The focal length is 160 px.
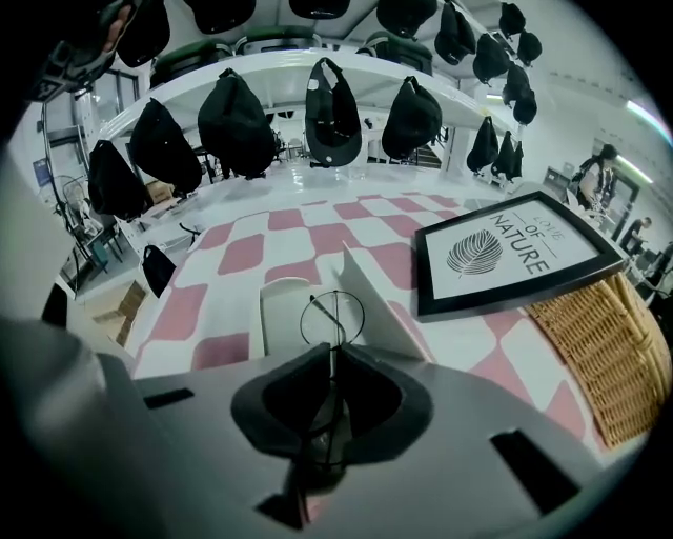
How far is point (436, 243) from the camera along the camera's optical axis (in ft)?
0.595

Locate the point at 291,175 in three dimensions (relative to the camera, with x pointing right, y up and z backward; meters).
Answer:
(-0.194, 0.404, -0.633)

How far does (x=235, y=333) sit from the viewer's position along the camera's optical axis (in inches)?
5.04

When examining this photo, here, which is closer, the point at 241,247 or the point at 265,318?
the point at 265,318

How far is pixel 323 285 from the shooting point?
6.70 inches

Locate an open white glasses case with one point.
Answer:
(282,312)

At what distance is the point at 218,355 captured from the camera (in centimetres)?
11.0

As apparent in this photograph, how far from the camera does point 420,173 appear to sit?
77.8 centimetres

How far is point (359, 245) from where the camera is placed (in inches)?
8.75

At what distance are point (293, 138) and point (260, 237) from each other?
5.049 meters

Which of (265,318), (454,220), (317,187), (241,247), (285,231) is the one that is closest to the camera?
(265,318)

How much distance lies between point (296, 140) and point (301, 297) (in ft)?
16.953

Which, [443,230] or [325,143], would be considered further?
[325,143]

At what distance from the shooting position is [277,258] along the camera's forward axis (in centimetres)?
20.7

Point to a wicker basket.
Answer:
(619, 346)

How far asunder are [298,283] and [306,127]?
1.216 ft

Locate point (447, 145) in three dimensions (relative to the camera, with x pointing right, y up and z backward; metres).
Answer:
(0.972, 1.053, -1.010)

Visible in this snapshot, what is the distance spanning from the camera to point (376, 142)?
269.3 cm

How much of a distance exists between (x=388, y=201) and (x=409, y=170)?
28.24 inches

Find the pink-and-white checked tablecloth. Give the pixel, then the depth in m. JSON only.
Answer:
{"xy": [251, 252], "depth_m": 0.220}
